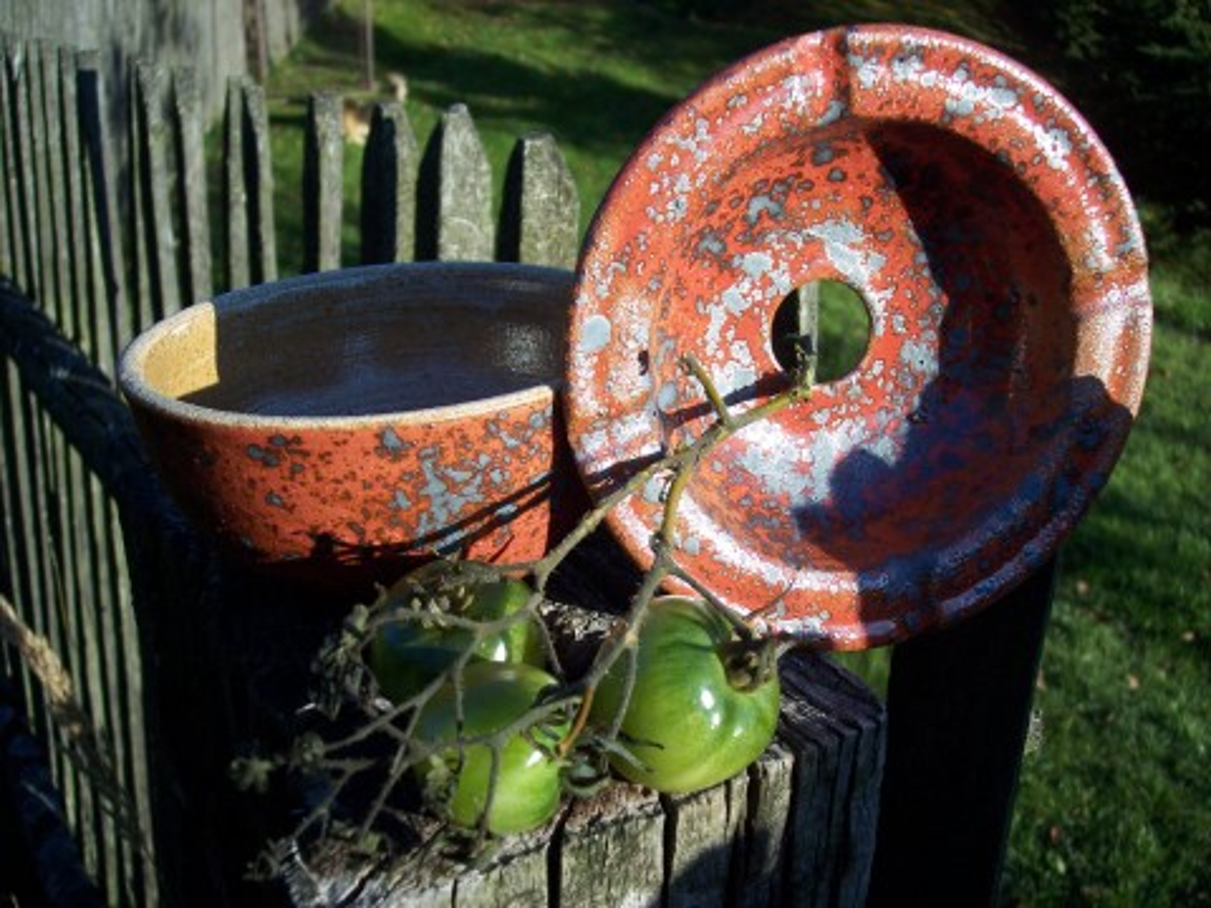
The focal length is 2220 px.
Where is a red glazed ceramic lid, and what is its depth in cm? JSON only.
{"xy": [937, 293], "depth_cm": 81.7}
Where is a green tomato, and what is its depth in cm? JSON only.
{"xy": [690, 699], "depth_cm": 69.3}
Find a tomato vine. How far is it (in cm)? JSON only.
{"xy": [551, 710], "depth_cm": 67.2}
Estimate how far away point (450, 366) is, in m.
0.917
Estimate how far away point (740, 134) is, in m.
0.744
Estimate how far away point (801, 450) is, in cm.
82.4
